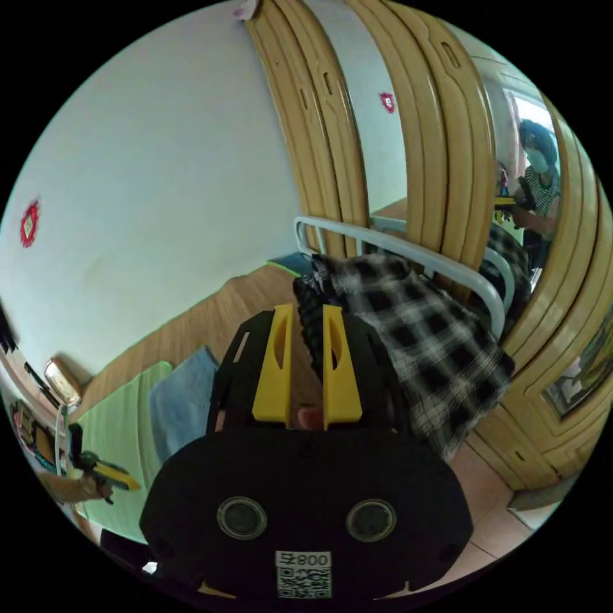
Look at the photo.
What is the depth value of the spot at (295, 467)? Use millimetres. A rough figure will do.
Answer: about 40 millimeters
is the spot at (332, 398) nearer to camera compared to the spot at (299, 461)
Write 1 for yes and 0 for no.
Answer: 0
How far apart, point to point, are the spot at (299, 461) and the spot at (336, 398)? Use millimetres. A rough figure will do.
Answer: about 29 millimeters
